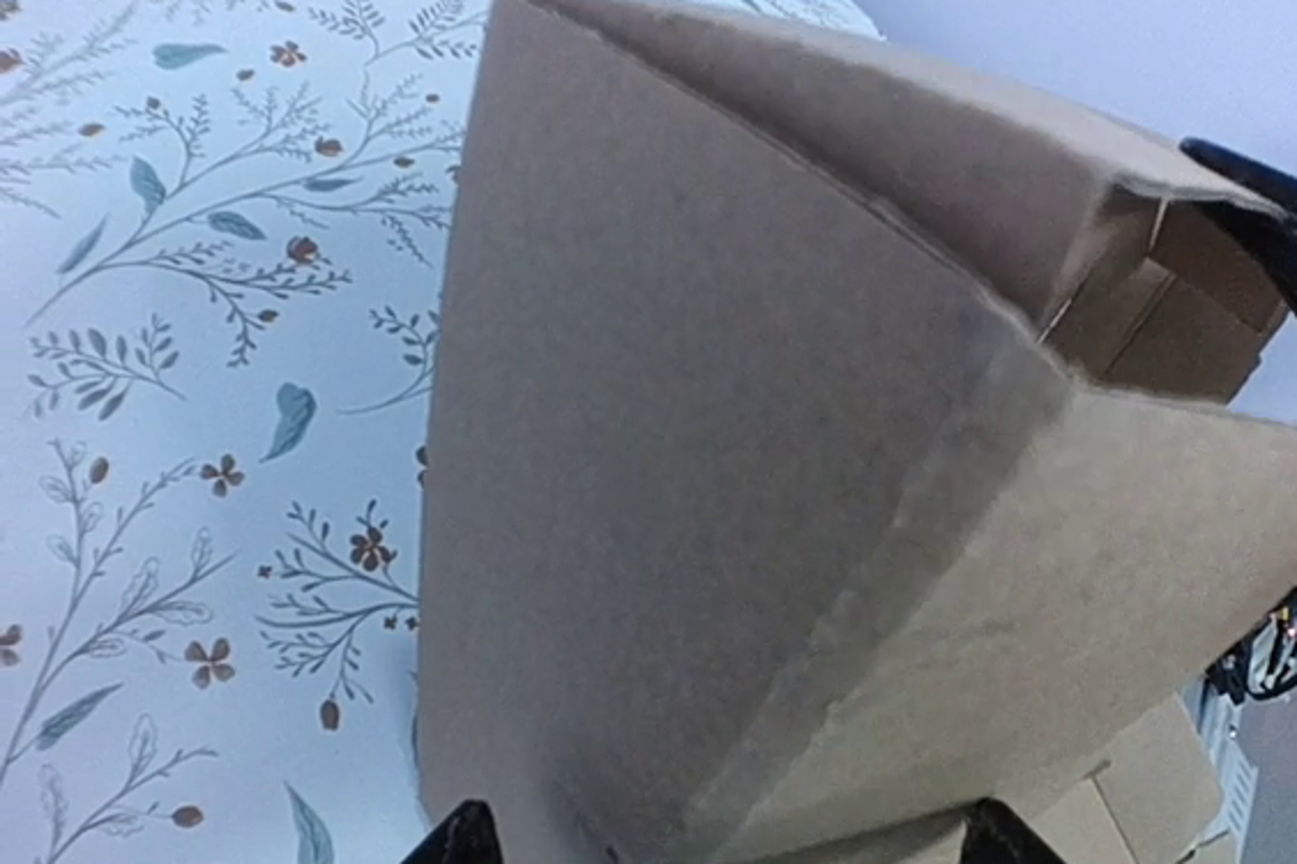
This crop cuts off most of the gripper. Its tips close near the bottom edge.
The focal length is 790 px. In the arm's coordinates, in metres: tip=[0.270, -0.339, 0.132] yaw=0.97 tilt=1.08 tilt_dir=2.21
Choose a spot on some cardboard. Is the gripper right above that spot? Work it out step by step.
Cardboard: pixel (929, 556)
Where the gripper would land: (733, 849)
Offset right in the image ≈ -0.022 m (measured in the arm's xy plane; from this camera angle, the point appears right of the landing spot)
Offset up in the image ≈ 0.015 m
Image right, in the arm's axes = (cos(yaw), sin(yaw)) = (cos(0.97), sin(0.97)) = (0.565, 0.825)
Image up, in the arm's axes = (-sin(yaw), cos(yaw)) = (-0.825, 0.565)
Move = offset right × image right + offset up × image up = -0.022 × (0.565, 0.825) + 0.015 × (-0.825, 0.565) = (-0.025, -0.010) m
Goal = tip + move = (0.270, -0.339) + (-0.025, -0.010) = (0.245, -0.349) m
Distance to move = √((-0.025)² + (-0.010)²) = 0.027 m
Lined up (within 0.02 m)? 0.027 ≥ 0.02, so no
